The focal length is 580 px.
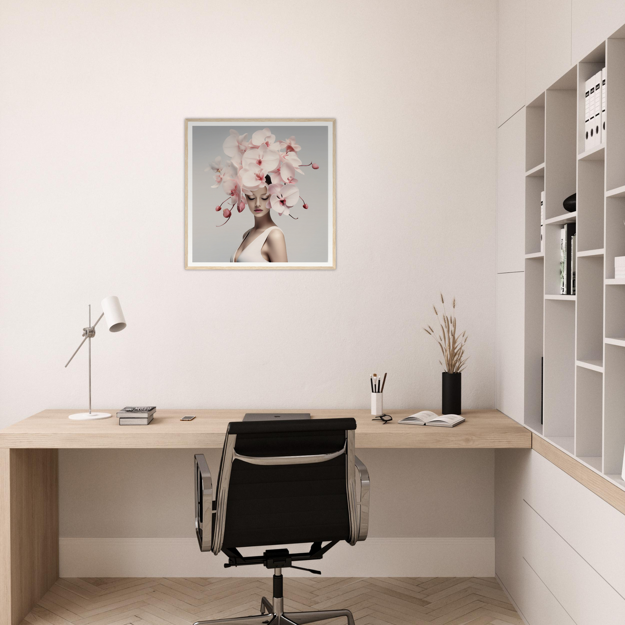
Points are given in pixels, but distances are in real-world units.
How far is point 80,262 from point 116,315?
0.51m

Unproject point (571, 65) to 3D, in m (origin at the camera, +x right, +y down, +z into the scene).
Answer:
(0.91, -0.87, 2.03)

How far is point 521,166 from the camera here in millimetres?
2568

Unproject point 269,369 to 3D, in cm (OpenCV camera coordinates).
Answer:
(-22, 29, 295)

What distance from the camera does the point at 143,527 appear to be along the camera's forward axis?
2959 millimetres

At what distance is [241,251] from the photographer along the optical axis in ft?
9.66

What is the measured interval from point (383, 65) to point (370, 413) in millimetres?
1749

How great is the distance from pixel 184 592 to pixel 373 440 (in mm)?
1230

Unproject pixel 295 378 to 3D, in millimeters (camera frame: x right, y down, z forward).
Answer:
(-86, 339, 2949)

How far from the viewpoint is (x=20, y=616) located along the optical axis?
2.48m

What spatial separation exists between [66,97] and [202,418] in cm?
177

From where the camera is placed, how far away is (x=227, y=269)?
2.95m

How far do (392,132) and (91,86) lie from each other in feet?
5.07

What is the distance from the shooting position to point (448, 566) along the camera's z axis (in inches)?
115

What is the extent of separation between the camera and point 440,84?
2.93m

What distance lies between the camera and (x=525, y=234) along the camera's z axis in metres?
2.51

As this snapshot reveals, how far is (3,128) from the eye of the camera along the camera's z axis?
2926 mm

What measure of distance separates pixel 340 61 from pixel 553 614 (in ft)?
8.63
